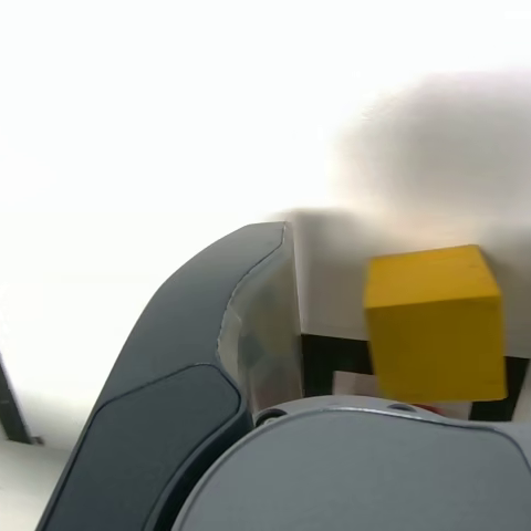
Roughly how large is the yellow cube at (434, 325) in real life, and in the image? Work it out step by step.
True span ≈ 5.4 cm
Edge pixels: (428, 250), (442, 402)
Span in the image = √((442 − 428)² + (402 − 250)²) = 153 px
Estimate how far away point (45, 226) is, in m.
0.197
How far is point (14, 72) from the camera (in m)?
0.168
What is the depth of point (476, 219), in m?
0.156
